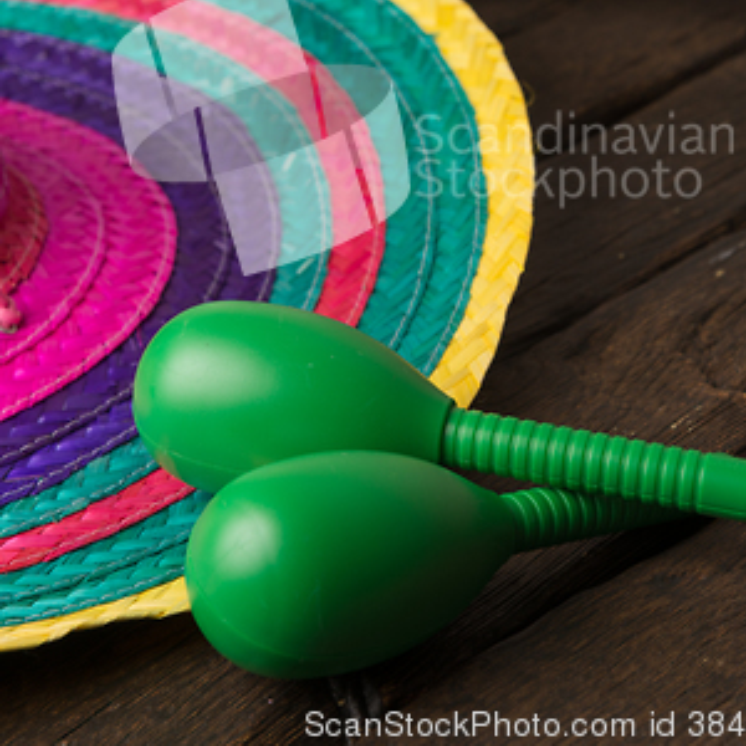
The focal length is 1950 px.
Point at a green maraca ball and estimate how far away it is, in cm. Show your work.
Pixel: (339, 560)
Opposite edges: (190, 595), (513, 520)
Span in the image = sqrt((513 - 190)**2 + (595 - 520)**2) = 332 px
True span ~ 9.1 cm
Depth = focal length * true span / span in the image = 1950 * 9.1 / 332 = 53.4 cm
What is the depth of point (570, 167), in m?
0.76
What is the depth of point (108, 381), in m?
0.63
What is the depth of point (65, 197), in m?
0.69
